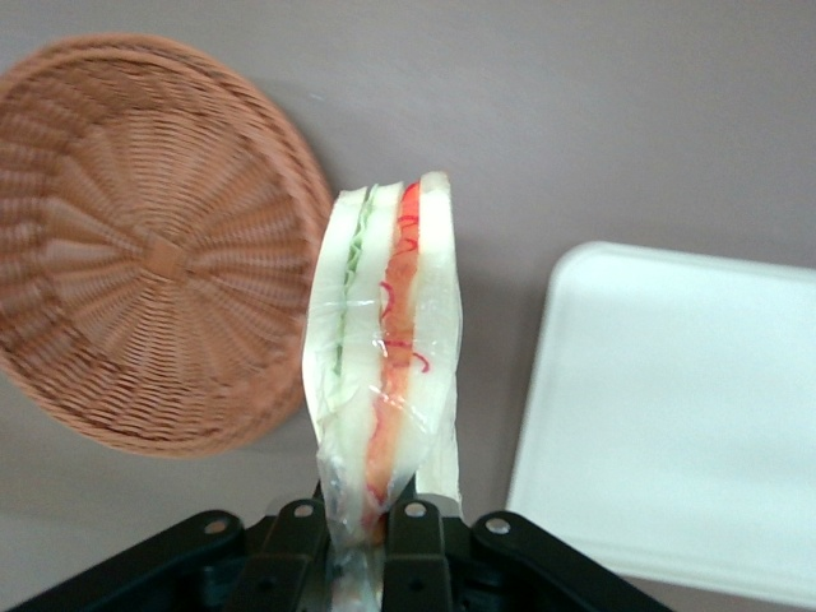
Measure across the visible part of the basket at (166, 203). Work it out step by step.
True span ≈ 28.8 cm
Opposite edges: (165, 40), (165, 455)
Span in pixels = 455 - 40 = 415 px
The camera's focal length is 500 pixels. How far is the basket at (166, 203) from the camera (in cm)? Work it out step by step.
Distance from the camera = focal length × true span / span in pixels = 500 × 28.8 / 415 = 34.7 cm
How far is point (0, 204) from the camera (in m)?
0.36
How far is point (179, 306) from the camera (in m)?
0.39
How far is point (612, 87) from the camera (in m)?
0.34
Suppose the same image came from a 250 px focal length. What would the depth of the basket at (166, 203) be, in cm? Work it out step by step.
Distance from the camera = focal length × true span / span in pixels = 250 × 28.8 / 415 = 17.3 cm
